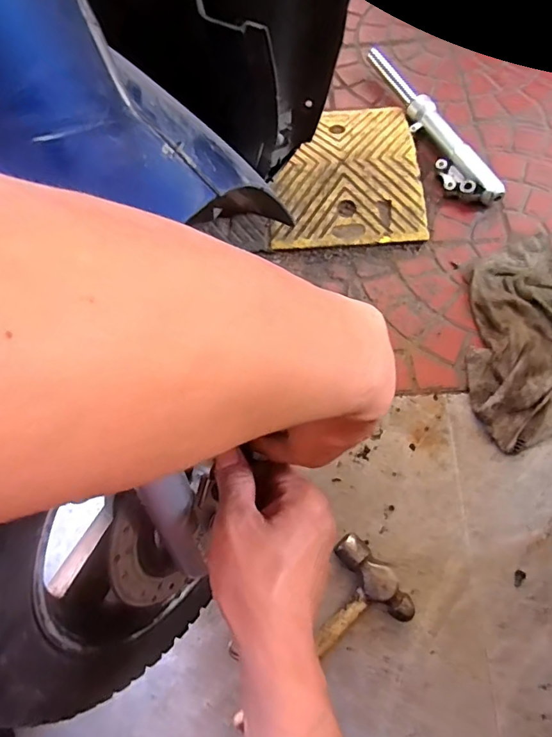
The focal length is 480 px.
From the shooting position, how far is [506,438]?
607 mm

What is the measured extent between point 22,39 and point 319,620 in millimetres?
589

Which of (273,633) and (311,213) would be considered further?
(311,213)

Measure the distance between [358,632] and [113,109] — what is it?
1.925ft

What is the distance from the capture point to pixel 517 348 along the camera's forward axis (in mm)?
629

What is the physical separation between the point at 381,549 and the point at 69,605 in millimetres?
362

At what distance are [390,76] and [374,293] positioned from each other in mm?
441

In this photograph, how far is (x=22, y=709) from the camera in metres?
0.318

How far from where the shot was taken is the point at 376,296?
2.296 feet

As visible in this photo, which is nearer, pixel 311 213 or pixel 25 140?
pixel 25 140

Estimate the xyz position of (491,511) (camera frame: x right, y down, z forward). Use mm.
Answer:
(269, 178, 594)

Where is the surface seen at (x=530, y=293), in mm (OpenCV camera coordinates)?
(366, -108, 685)

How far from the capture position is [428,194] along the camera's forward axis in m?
0.796

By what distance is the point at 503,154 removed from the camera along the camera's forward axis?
808mm

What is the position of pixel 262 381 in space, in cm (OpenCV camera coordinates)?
(-0.4, 0.4, 14.8)

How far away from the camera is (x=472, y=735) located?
1.735ft

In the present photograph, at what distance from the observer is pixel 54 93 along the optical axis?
15.2cm

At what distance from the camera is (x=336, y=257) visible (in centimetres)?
73.9

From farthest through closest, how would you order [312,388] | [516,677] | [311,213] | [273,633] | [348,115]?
[348,115], [311,213], [516,677], [273,633], [312,388]

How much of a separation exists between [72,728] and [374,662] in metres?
0.354

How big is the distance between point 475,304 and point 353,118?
408mm

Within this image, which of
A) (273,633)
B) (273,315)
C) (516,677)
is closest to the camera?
(273,315)

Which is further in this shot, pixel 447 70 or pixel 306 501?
pixel 447 70
